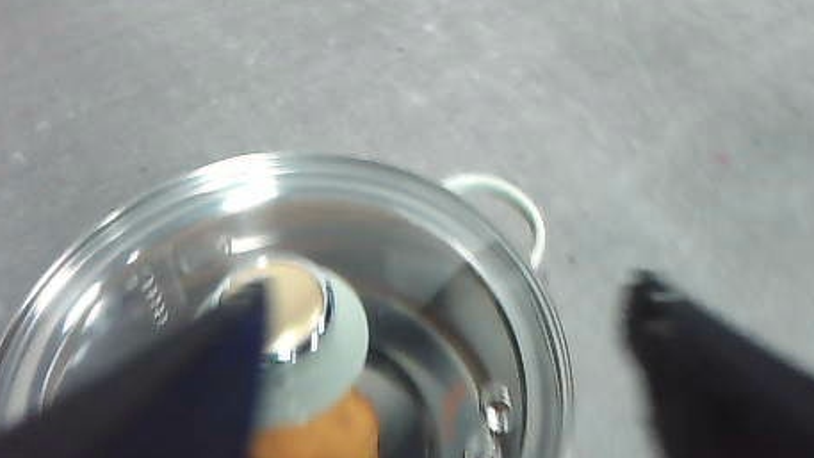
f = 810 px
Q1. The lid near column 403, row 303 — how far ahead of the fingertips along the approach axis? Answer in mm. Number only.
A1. 253

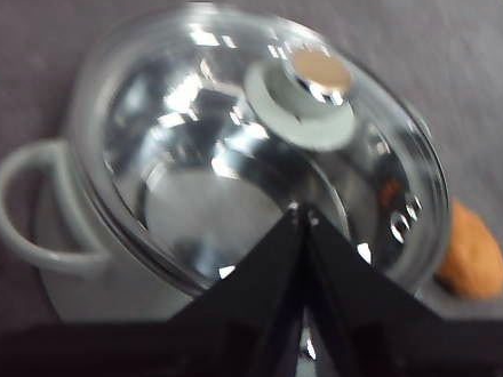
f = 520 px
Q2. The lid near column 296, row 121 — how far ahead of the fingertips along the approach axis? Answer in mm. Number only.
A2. 155

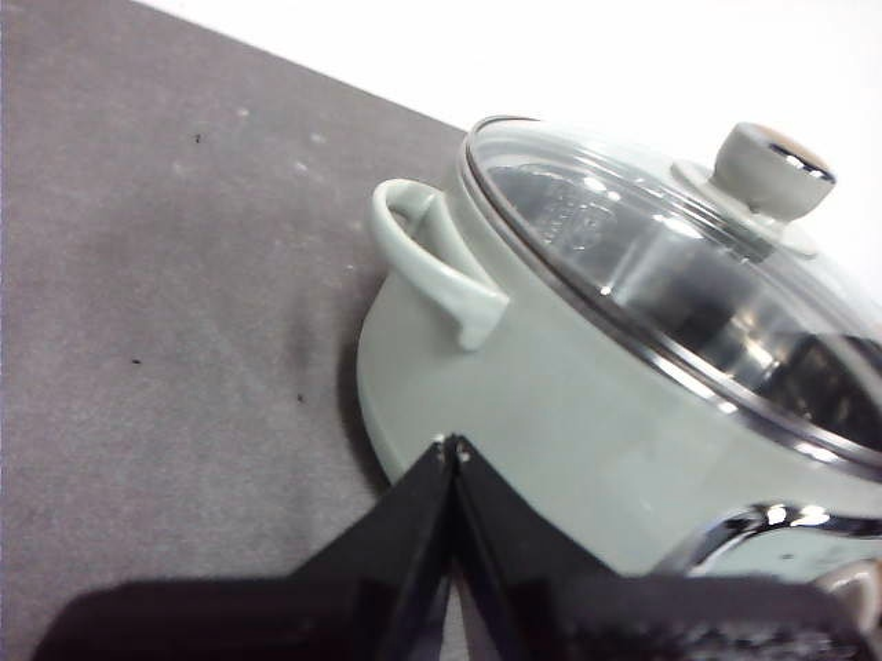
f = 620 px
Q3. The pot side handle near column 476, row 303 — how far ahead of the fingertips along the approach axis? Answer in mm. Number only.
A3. 80

